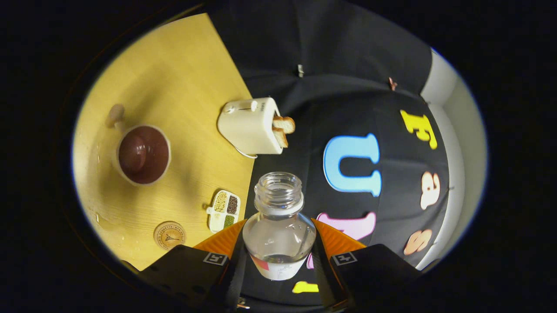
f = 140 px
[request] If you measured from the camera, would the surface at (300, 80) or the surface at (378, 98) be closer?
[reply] surface at (378, 98)
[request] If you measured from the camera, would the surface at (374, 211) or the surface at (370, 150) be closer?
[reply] surface at (374, 211)
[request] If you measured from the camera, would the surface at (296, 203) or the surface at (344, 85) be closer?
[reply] surface at (296, 203)
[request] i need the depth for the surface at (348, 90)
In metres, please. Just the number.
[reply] 0.838
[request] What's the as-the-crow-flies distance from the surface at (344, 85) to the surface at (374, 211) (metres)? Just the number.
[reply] 0.967
